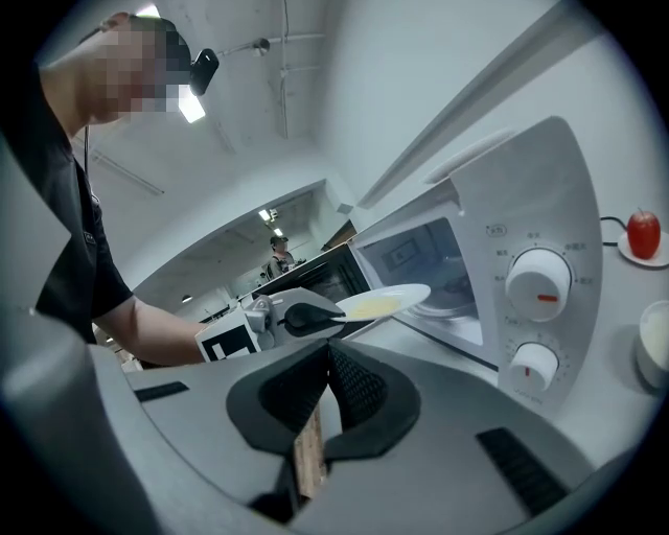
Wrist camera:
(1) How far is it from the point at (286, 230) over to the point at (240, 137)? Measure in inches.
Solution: 125.1
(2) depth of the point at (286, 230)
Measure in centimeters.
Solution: 492.0
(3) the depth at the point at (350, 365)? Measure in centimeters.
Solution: 7.7
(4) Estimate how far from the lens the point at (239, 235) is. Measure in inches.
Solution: 181.0
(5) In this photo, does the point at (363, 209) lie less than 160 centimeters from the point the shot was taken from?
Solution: nope
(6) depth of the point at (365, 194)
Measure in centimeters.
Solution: 204.1
